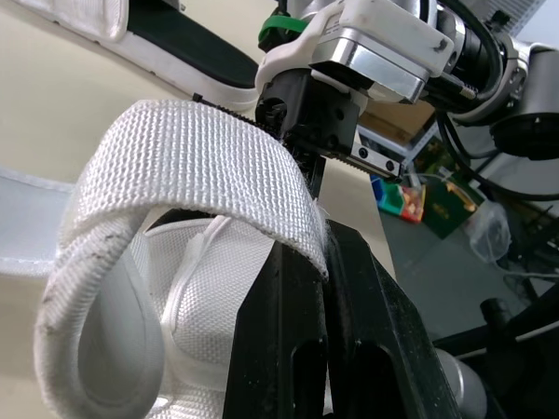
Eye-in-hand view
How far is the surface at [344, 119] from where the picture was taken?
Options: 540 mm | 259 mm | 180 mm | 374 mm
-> 180 mm
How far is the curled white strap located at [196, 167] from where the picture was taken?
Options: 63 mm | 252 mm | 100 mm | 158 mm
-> 63 mm
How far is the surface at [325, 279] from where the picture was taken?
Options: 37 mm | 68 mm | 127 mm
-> 68 mm
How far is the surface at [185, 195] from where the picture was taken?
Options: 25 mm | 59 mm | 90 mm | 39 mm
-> 59 mm
